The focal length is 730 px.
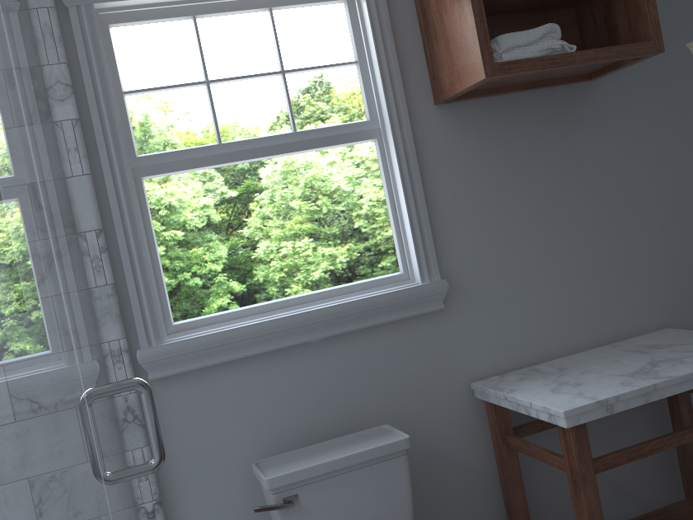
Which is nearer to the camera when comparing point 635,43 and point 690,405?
point 635,43

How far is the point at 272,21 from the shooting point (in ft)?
7.83

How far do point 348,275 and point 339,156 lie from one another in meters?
2.47

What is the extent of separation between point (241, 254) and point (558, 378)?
1252cm

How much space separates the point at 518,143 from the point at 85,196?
1453mm

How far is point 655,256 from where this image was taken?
2734mm

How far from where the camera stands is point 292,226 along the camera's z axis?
48.2 ft

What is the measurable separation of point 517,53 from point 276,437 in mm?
1385

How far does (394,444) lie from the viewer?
211 cm

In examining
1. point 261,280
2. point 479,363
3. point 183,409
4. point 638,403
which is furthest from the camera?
point 261,280

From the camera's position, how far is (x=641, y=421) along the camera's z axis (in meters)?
2.70

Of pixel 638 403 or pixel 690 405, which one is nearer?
pixel 638 403

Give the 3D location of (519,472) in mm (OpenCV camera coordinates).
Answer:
(574, 705, 2432)

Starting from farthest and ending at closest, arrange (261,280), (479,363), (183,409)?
1. (261,280)
2. (479,363)
3. (183,409)

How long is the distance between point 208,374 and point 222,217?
495 inches

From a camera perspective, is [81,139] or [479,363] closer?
[81,139]

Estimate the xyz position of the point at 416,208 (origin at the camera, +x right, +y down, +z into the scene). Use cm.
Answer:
(23, -17, 243)

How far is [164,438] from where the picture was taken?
219 cm

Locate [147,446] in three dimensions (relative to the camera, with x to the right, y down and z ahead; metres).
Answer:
(-0.59, 0.55, 2.14)

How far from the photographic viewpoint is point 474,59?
217 cm

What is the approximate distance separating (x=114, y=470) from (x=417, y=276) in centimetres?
146

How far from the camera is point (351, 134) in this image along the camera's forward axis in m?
2.43

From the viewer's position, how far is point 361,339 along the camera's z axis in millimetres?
2380
